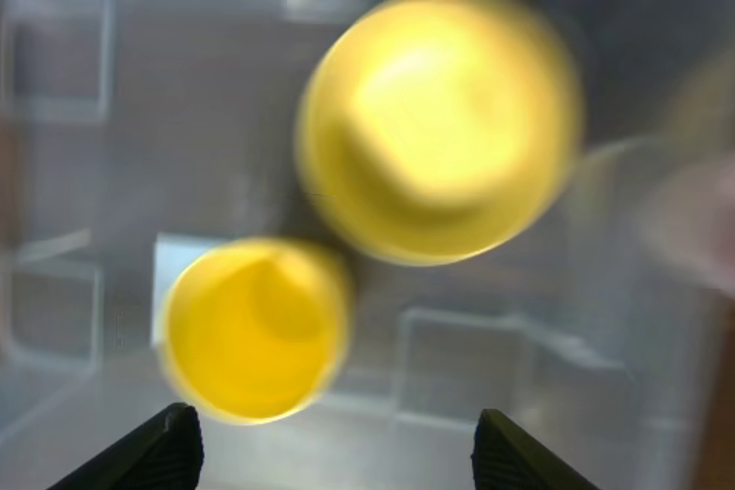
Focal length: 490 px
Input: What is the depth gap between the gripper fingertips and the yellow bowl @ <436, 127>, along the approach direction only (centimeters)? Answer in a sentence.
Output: The approach depth from the fingertips to the yellow bowl @ <436, 127> is about 19.4 cm.
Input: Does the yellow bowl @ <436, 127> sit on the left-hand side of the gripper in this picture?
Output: no
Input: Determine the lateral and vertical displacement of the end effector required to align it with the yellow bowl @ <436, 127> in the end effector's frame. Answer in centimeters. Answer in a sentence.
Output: The sideways and vertical offset from the gripper's axis to the yellow bowl @ <436, 127> is 5.5 cm to the right and 3.2 cm up.
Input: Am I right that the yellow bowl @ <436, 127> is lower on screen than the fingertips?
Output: No.
